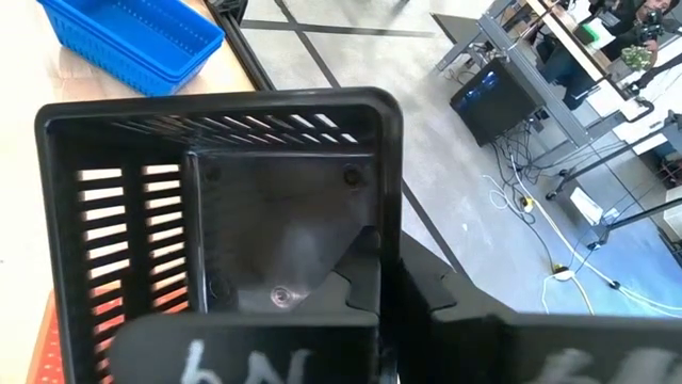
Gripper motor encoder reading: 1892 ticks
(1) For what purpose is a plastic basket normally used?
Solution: Storing and carrying small items
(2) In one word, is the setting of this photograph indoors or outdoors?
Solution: Indoors
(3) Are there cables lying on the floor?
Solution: Yes, there are cables.
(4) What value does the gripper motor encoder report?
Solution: The gripper motor encoder reports 1892 ticks.
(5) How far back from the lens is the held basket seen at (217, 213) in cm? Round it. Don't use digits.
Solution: seventeen centimetres
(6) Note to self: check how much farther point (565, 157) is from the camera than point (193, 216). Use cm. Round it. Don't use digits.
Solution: two hundred ninety-one centimetres
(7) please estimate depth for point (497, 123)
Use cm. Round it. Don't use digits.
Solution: two hundred seventy-two centimetres
